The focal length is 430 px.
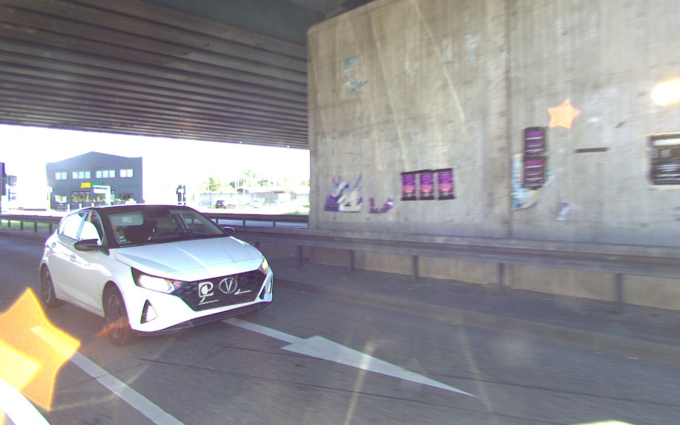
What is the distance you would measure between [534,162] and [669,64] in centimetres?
178

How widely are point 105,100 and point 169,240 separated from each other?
502 inches

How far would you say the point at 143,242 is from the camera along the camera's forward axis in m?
5.32

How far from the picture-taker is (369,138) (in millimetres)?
7537

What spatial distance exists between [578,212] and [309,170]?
199 inches

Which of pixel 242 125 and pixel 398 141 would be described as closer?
pixel 398 141

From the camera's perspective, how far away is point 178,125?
2069cm

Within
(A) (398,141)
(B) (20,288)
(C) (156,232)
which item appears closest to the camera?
(C) (156,232)

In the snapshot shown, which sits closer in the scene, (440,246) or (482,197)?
(440,246)

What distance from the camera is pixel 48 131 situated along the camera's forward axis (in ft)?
71.4

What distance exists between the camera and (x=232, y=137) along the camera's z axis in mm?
24338

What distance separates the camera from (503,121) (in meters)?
5.91

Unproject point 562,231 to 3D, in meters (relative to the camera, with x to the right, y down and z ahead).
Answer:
(2.88, 0.24, 5.40)

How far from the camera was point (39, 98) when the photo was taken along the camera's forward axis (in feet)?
50.6

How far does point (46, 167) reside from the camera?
6679 centimetres

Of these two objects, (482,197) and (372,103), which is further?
(372,103)

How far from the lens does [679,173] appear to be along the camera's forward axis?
452cm

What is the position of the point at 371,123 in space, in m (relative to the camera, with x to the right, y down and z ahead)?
(0.56, -1.53, 7.49)

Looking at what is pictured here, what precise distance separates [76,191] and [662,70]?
2912 inches

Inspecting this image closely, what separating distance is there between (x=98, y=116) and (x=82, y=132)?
4837mm

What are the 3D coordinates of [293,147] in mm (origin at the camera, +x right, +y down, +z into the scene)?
(-3114, -4278, 28759)

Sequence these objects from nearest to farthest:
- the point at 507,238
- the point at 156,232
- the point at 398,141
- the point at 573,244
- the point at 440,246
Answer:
the point at 573,244
the point at 507,238
the point at 440,246
the point at 156,232
the point at 398,141

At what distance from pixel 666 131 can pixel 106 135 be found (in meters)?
24.6
